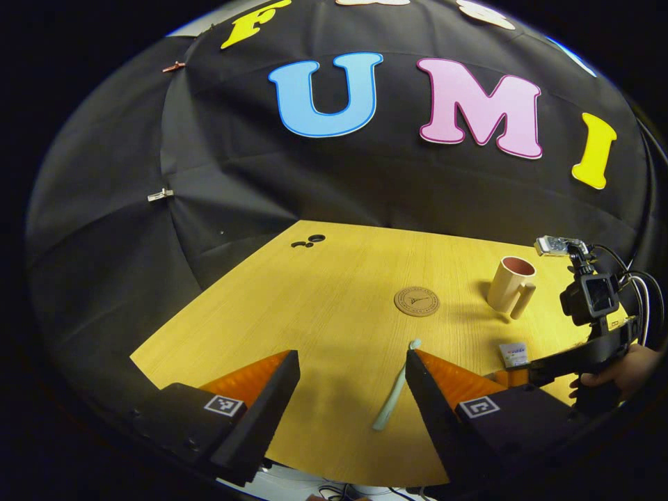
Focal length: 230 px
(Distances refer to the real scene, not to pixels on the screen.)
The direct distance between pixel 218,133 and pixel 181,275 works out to 564 millimetres.
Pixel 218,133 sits 579 millimetres from the camera.
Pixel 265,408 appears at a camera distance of 77 millimetres.
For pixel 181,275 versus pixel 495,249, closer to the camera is pixel 495,249.
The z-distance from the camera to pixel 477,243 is 589 millimetres.
